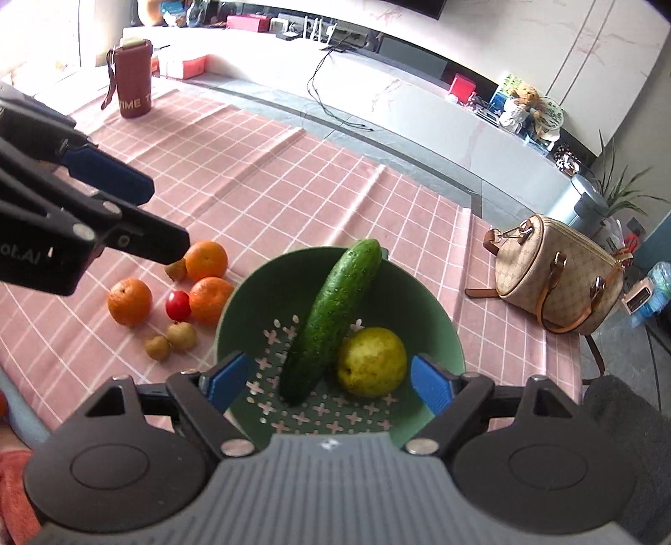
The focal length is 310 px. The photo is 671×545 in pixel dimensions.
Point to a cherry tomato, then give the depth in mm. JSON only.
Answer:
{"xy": [177, 304], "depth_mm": 267}

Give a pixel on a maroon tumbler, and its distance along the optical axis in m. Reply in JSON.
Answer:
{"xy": [133, 84], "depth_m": 0.411}

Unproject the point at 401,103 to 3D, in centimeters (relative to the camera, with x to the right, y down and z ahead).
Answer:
(35.9, -90.8, 138.2)

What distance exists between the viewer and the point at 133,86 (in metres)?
0.41

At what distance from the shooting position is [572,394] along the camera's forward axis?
0.33 meters

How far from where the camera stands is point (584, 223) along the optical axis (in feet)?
3.46

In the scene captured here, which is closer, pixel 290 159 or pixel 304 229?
pixel 304 229

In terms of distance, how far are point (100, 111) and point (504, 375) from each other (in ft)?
2.84

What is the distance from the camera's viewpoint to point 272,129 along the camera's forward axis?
20.38 inches

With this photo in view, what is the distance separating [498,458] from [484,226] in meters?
0.52

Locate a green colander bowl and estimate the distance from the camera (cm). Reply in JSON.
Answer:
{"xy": [432, 302], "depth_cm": 26.5}

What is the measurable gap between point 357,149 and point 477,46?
0.93 meters

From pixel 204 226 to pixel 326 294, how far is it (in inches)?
7.60

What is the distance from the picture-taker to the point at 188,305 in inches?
10.72

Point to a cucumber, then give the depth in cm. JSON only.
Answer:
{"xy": [335, 310], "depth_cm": 24.4}

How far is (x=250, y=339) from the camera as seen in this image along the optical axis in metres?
0.26

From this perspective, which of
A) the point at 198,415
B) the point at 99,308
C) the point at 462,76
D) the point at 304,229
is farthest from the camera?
the point at 462,76

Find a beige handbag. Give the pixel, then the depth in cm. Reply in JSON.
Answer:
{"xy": [550, 273], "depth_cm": 34.2}

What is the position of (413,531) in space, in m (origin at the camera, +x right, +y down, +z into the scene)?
(0.012, 0.035, 0.033)

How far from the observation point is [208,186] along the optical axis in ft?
1.29

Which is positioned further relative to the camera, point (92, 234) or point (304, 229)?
point (304, 229)

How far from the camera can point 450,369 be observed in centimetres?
24.3

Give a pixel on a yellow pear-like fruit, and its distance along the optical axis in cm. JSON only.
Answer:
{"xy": [371, 360], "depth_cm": 24.3}
